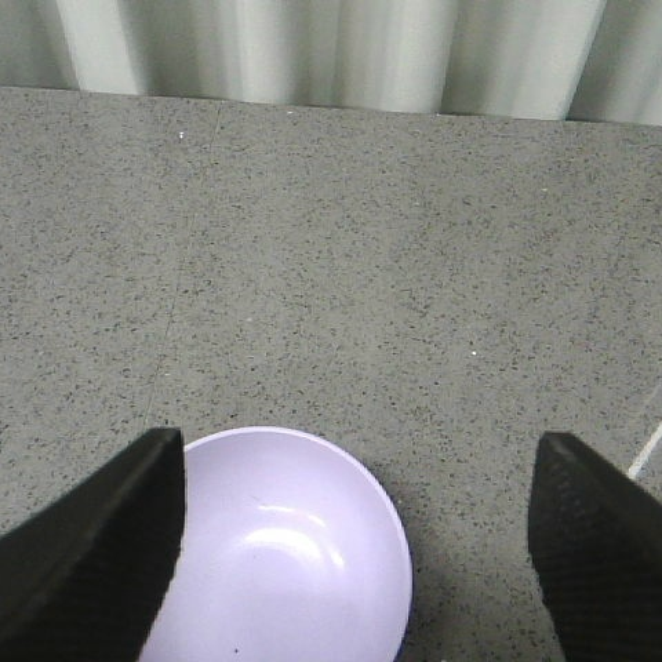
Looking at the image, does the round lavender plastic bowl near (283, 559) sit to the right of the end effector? no
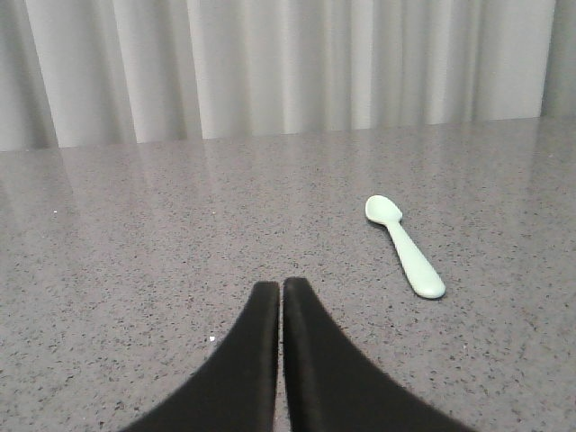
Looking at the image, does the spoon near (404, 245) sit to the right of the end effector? yes
